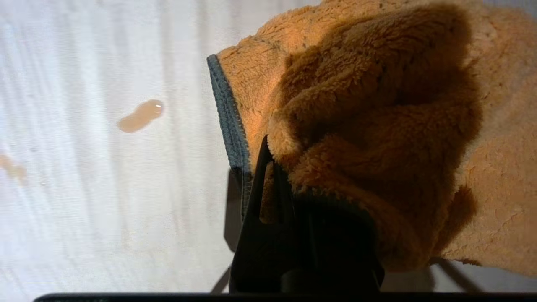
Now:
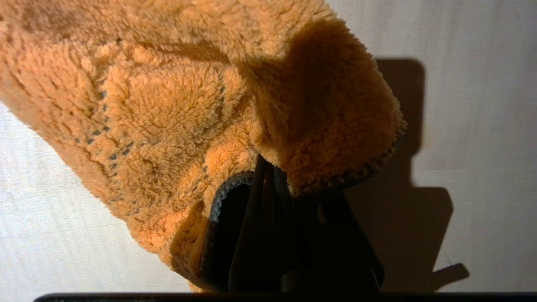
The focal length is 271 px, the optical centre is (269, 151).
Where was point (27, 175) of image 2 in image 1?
[90, 238]
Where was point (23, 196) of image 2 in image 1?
[88, 255]
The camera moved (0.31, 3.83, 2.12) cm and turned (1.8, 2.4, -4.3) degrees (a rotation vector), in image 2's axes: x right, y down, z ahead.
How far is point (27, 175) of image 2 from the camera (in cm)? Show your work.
Match in image 1: (90, 238)
Lens distortion: small
With the camera's turn undone = (90, 238) rotated by (-1.8, -2.4, 4.3) degrees = (65, 236)
Disparity in y = 236 - 175 = 61 px
Pixels from centre = 236 - 151 = 85 px
Depth = (focal length × move down - pixels from centre × move ahead) / disparity = (271 × 3.83 - 85 × 2.12) / 61 = (1037.93 - 180.2) / 61 = 857.73 / 61 = 14.1 cm
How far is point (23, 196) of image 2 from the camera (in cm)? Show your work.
Match in image 1: (88, 255)
Lens distortion: small
With the camera's turn undone = (88, 255) rotated by (-1.8, -2.4, 4.3) degrees = (61, 253)
Disparity in y = 253 - 196 = 57 px
Pixels from centre = 253 - 151 = 102 px
Depth = (focal length × move down - pixels from centre × move ahead) / disparity = (271 × 3.83 - 102 × 2.12) / 57 = (1037.93 - 216.24) / 57 = 821.69 / 57 = 14.4 cm
